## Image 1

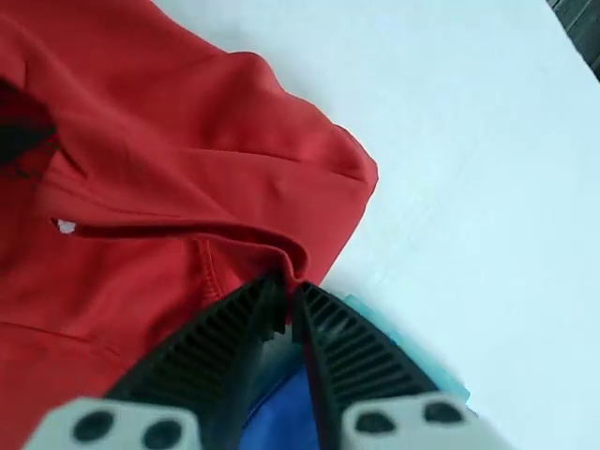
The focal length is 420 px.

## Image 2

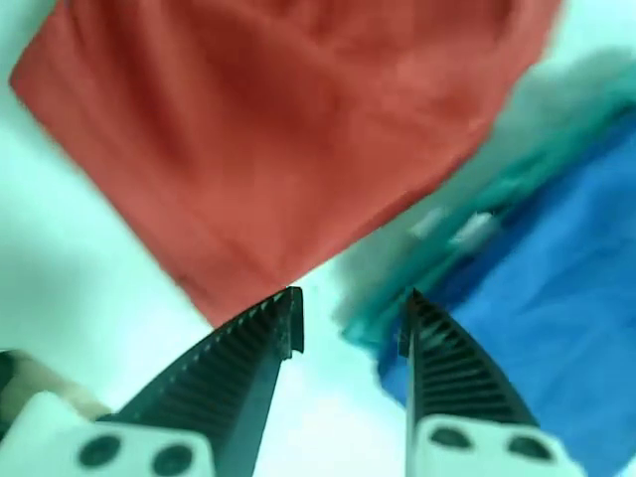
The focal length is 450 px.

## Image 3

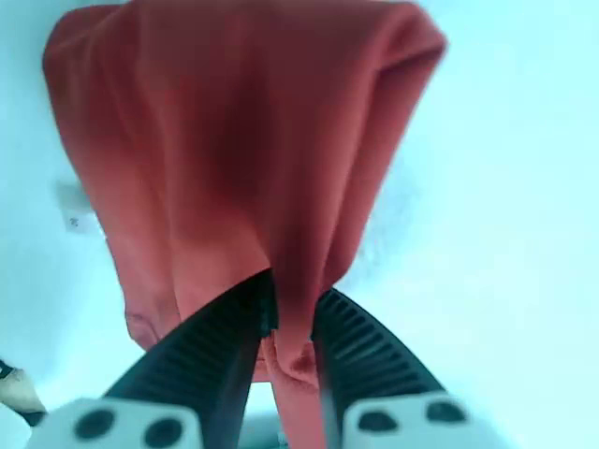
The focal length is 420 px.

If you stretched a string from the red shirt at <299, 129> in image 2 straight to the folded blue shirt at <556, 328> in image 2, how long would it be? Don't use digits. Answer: twelve centimetres
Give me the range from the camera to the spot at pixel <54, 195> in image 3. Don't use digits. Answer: nineteen centimetres
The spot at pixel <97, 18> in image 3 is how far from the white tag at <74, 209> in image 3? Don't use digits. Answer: nine centimetres
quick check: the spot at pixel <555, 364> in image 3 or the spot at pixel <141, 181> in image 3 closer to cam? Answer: the spot at pixel <141, 181> in image 3
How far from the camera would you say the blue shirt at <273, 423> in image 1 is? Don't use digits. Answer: twenty-two centimetres
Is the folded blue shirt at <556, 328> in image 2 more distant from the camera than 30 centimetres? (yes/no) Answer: no
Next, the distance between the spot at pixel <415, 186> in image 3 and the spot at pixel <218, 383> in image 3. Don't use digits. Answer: thirteen centimetres
